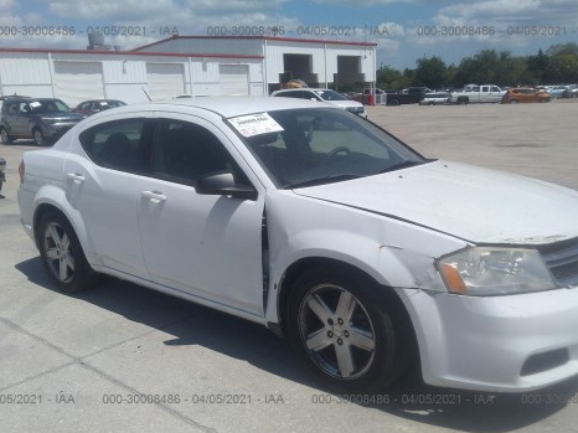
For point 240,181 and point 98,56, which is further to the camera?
point 98,56

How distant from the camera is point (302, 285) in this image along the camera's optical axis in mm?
3711

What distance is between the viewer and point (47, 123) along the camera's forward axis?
2200 centimetres

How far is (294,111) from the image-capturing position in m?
4.78

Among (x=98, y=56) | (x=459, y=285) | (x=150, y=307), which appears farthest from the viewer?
(x=98, y=56)

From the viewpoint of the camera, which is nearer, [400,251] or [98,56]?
[400,251]

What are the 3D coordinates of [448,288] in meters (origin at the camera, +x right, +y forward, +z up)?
(0.76, 3.13, -0.34)

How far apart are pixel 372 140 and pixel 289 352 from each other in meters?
1.70

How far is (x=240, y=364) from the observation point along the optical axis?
4171 mm

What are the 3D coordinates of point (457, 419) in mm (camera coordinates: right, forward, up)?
(890, 3425, -1076)

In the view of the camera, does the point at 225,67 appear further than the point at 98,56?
Yes

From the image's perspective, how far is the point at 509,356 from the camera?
3.07m

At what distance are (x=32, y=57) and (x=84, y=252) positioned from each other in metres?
33.2

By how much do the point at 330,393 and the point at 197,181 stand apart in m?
1.48

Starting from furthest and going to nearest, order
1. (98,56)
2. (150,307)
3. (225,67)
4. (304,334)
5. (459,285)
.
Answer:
(225,67) → (98,56) → (150,307) → (304,334) → (459,285)

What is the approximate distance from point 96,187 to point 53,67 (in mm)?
33926

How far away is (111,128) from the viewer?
17.1 feet

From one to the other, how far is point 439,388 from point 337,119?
2207 mm

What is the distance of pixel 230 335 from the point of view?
15.2 feet

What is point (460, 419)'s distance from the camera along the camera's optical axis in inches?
135

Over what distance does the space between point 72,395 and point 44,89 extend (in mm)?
34942

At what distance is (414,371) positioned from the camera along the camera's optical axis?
12.8ft

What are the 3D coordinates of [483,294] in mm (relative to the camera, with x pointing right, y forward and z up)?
(922, 3097, -371)
